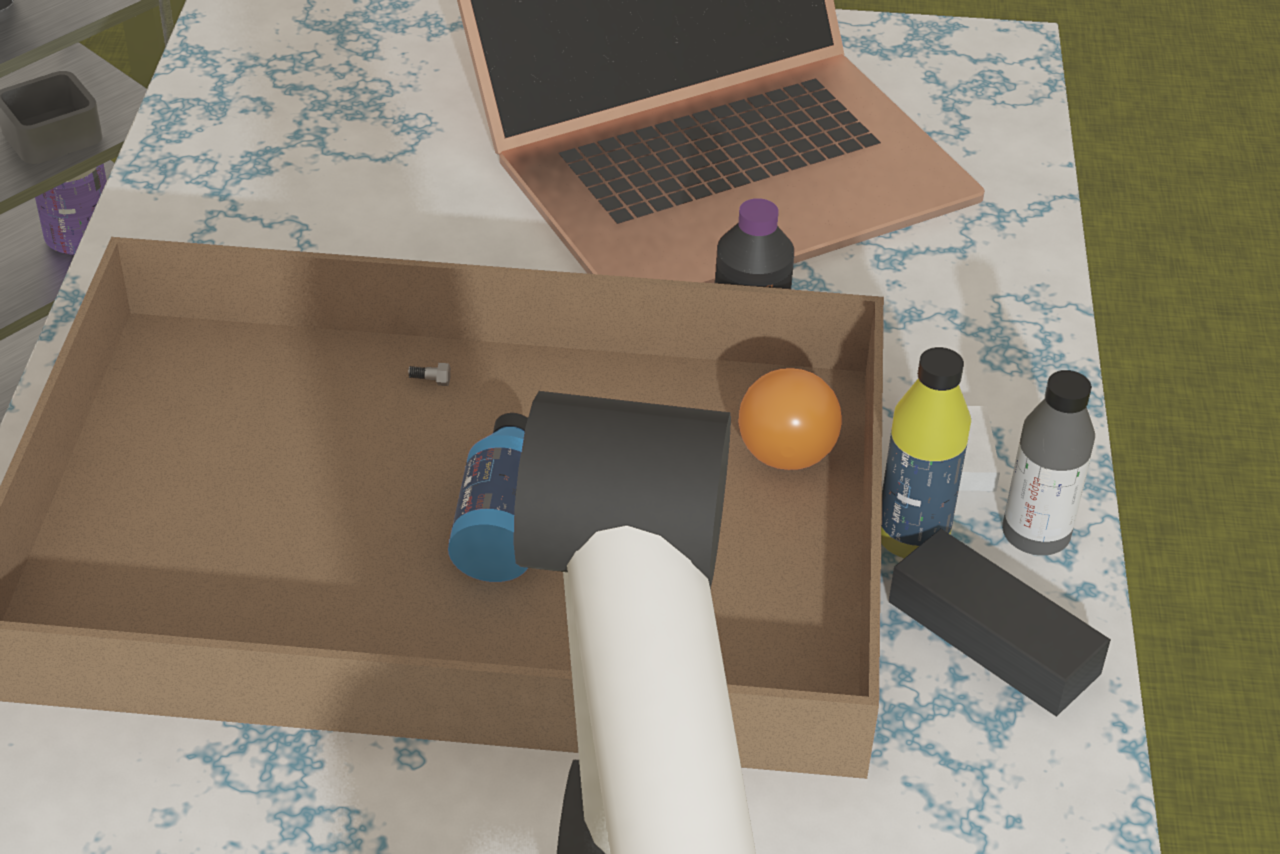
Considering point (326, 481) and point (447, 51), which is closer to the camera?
point (326, 481)

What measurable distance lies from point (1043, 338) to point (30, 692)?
32.43 inches

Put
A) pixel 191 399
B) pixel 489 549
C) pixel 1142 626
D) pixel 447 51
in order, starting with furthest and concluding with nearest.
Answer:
1. pixel 1142 626
2. pixel 447 51
3. pixel 191 399
4. pixel 489 549

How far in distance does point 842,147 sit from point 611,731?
3.788 feet

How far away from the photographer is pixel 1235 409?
2.633m

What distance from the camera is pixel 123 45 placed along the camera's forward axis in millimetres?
3165

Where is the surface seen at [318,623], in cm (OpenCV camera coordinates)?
(-22.1, 13.5, 143.4)

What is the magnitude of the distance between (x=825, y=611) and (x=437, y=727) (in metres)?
0.286

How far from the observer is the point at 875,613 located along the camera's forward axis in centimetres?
135.7

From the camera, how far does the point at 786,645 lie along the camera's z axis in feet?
4.690

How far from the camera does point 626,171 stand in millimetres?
1801

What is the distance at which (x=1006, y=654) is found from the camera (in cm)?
139.7

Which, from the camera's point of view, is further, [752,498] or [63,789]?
[752,498]

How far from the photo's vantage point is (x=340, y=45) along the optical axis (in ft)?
6.415

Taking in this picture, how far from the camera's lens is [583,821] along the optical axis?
106.7 centimetres

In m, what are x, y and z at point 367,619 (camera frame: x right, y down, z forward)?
(-0.188, 0.133, 1.437)

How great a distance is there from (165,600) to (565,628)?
0.914 ft

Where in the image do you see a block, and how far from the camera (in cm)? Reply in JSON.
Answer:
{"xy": [999, 621], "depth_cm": 140.2}
